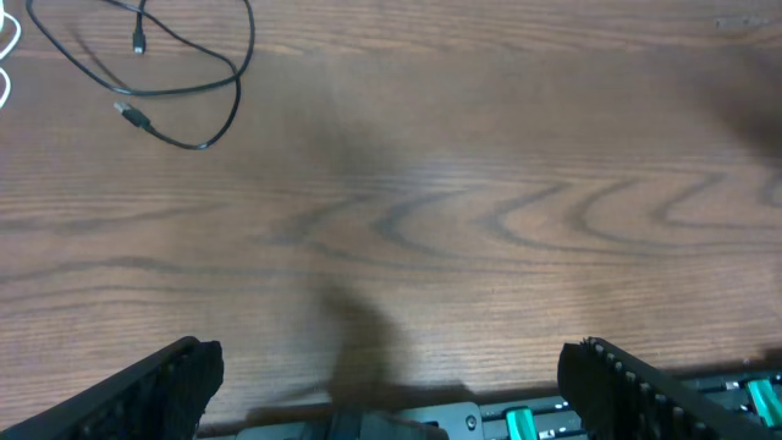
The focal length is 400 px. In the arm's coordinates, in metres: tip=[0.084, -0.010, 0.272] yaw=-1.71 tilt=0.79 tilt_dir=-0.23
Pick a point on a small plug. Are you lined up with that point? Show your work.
Small plug: pixel (131, 114)
Going straight down, the gripper lands at: (362, 357)
Error right in the image ≈ -0.251 m
Error up in the image ≈ 0.237 m
Image right, in the arm's axes = (cos(yaw), sin(yaw)) = (cos(-1.71), sin(-1.71)) = (-0.139, -0.990)
Image up, in the arm's axes = (-sin(yaw), cos(yaw)) = (0.990, -0.139)
Move = error right × image right + error up × image up = -0.251 × (-0.139, -0.990) + 0.237 × (0.990, -0.139) = (0.270, 0.216) m
Goal = tip + move = (0.084, -0.010) + (0.270, 0.216) = (0.354, 0.206) m
Length of the move = √(0.270² + 0.216²) = 0.346 m
Lined up (within 0.02 m)? 0.346 ≥ 0.02, so no
